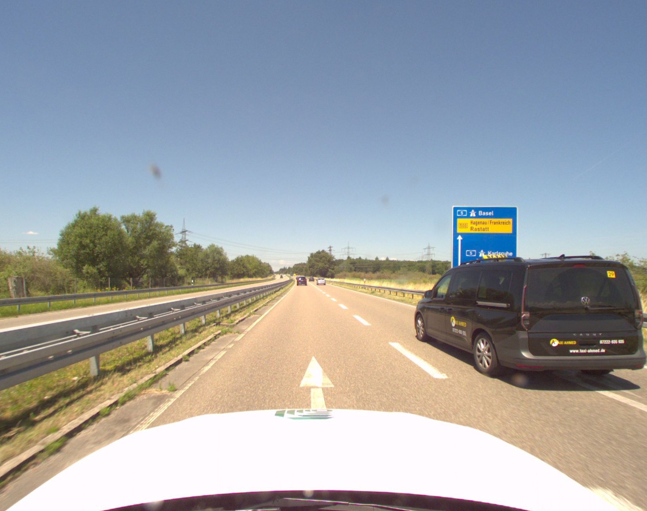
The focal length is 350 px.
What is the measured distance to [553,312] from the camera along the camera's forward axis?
4262mm

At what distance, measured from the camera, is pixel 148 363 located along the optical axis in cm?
560

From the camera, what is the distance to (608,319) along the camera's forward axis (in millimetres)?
4043

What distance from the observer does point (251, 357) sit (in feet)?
21.3

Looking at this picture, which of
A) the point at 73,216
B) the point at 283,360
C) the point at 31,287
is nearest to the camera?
the point at 283,360

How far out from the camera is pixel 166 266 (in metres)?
51.9

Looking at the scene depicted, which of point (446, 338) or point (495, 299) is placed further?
point (446, 338)

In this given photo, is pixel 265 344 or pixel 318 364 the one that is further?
pixel 265 344

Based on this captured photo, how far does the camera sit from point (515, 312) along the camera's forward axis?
483cm

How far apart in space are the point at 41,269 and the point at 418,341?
133 feet

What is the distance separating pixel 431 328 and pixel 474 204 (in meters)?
13.1

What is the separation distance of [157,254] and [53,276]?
16.9 m

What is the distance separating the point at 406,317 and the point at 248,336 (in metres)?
6.45

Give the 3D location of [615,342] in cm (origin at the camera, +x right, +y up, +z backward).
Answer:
(310, -93, -398)

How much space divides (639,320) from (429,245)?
11.9m

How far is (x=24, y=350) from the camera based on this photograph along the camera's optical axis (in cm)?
413

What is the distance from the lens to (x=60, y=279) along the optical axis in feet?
106

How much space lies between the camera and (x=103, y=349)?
4.83 meters

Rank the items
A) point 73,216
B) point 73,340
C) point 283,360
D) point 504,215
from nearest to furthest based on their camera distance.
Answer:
point 73,340
point 283,360
point 504,215
point 73,216

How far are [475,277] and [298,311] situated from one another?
10292 millimetres

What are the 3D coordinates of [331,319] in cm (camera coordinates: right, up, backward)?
(25, -225, -1248)

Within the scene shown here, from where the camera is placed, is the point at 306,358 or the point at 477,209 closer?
the point at 306,358

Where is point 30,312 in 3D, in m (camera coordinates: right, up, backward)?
(-13.64, -2.64, -15.39)
